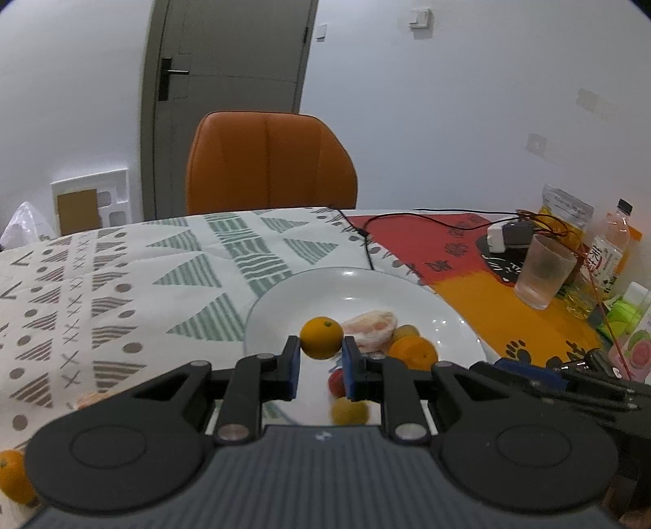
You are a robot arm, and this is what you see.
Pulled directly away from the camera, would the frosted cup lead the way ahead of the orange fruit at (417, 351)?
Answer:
yes
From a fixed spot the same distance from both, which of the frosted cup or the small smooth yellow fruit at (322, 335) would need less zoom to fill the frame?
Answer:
the frosted cup
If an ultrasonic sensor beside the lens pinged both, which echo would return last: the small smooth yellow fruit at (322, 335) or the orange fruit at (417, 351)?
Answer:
the orange fruit
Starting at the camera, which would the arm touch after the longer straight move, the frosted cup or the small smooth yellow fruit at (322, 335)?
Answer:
the frosted cup
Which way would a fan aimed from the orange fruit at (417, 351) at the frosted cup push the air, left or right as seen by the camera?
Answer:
right
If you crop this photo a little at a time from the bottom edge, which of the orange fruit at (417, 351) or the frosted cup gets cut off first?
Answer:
the orange fruit
